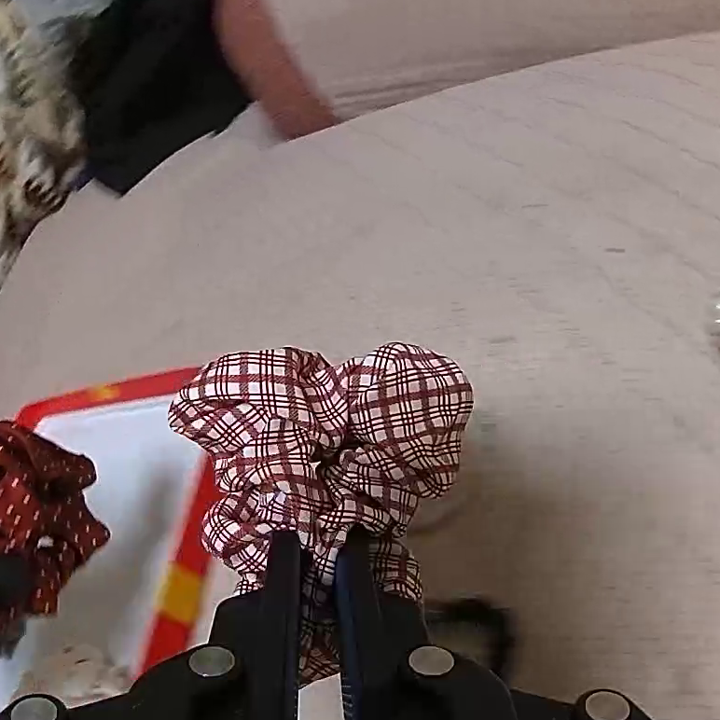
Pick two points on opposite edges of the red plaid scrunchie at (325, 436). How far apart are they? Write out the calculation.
Actual size ≈ 7.7 cm
Opposite edges: (215, 558), (466, 378)
Size in the image = √((466 - 215)² + (558 - 378)²) = 309 px
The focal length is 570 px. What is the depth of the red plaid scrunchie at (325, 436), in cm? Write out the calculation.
Depth = focal length · actual size / size in the image = 570 · 7.7 / 309 = 14.2 cm
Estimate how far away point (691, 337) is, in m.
0.21
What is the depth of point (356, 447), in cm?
13.6
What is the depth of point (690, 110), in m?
0.26
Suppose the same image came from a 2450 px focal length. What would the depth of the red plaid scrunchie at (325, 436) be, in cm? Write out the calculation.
Depth = focal length · actual size / size in the image = 2450 · 7.7 / 309 = 61.1 cm
